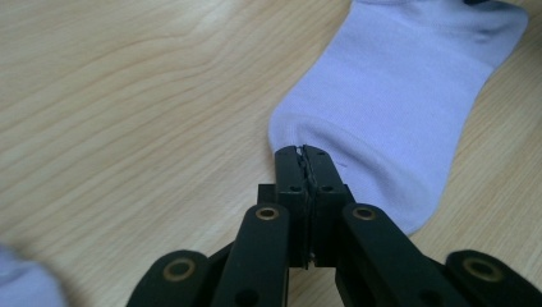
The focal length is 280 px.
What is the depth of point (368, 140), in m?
0.12
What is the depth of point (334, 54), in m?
0.15
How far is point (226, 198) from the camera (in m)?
0.12
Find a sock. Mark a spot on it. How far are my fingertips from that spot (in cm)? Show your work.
Where the fingertips would meet: at (294, 172), depth ≈ 11.4 cm
Sock: at (377, 105), depth ≈ 12.9 cm
Ahead = object depth - fingertip depth = 12.9 - 11.4 = 1.5 cm
Right of the fingertips ≈ 4.0 cm
Down from the fingertips ≈ -3.0 cm
Straight-line distance = √(ahead² + right² + down²) = √(1.5² + 4.0² + (-3.0)²) = 5.2 cm
